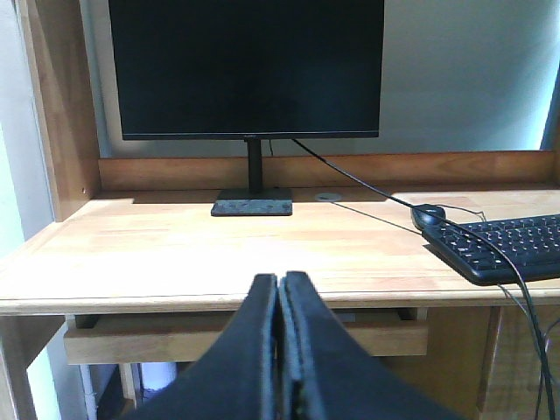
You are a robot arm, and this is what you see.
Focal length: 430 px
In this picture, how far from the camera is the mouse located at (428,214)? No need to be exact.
The mouse located at (428,214) sits about 82cm away.
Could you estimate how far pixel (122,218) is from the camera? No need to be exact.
Around 90cm.
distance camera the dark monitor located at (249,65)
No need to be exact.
Somewhere near 88cm.
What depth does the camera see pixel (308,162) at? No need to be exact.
Somewhere near 109cm.
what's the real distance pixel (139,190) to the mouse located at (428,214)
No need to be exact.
That's roughly 69cm.
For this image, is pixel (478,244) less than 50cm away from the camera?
No
